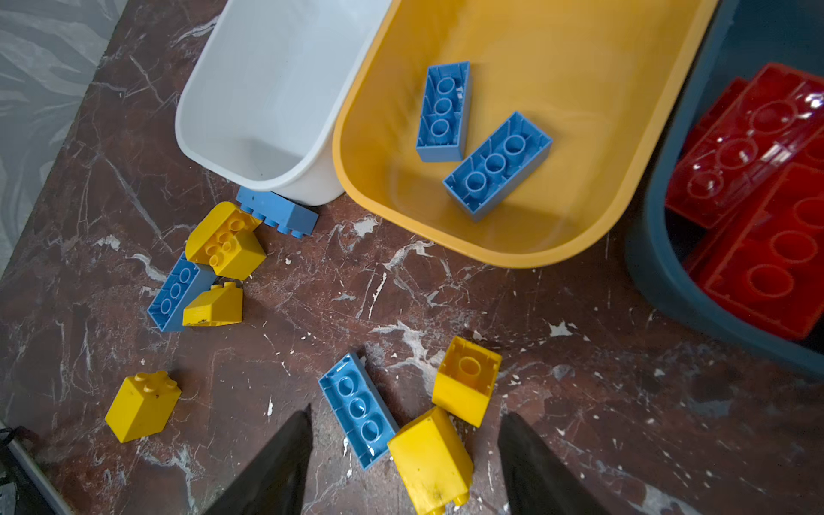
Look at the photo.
- Were this image turned on its side counterclockwise, would the toppled yellow block at pixel [216, 308] be shown above or below the blue lego at pixel [510, 154]?
[A] below [B] above
- A
- In a left-right flipped copy of this picture, which side would the yellow lego at pixel [147, 398] be on relative to the blue lego at pixel [510, 154], left or right?
[A] right [B] left
- A
- Which direction in the camera image, left or right, would you advise sending the gripper so it ends up farther from the yellow lego at pixel [147, 398]?
[A] left [B] right
- B
